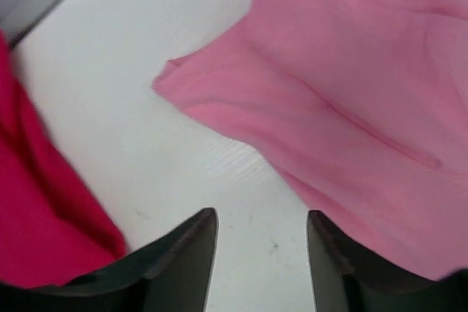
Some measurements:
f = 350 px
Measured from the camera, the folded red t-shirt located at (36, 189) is 29.8 cm away.
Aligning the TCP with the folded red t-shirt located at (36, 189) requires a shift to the left.
